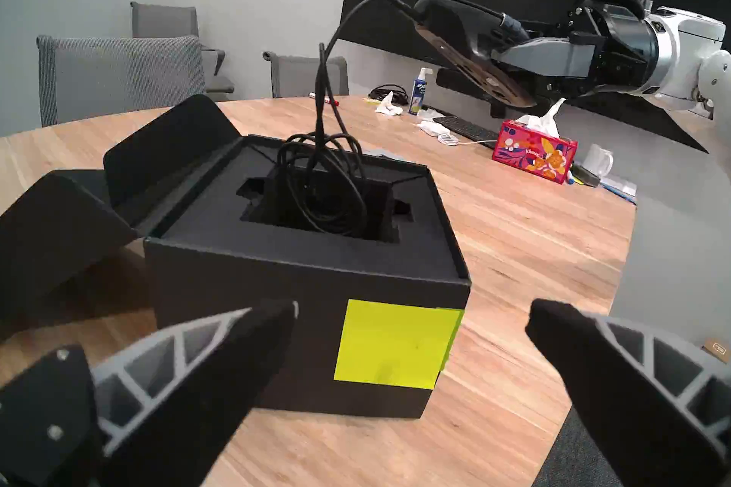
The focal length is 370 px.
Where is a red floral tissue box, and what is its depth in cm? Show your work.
Pixel: (545, 156)
Edges: (498, 139), (571, 164)
Size in pixels = sqrt((571 - 498)^2 + (164 - 139)^2) = 77 px
Actual size: about 22.7 cm
Depth = focal length * actual size / size in pixels = 370 * 22.7 / 77 = 109.1 cm
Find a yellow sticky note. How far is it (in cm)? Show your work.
Pixel: (393, 344)
Edges: (341, 339), (448, 349)
Size in pixels = sqrt((448 - 341)^2 + (349 - 339)^2) = 107 px
Actual size: about 7.8 cm
Depth = focal length * actual size / size in pixels = 370 * 7.8 / 107 = 27.0 cm
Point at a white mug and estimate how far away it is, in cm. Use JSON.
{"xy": [599, 158], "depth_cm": 123.7}
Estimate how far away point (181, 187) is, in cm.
27.0
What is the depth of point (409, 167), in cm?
42.6
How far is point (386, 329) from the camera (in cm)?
25.1
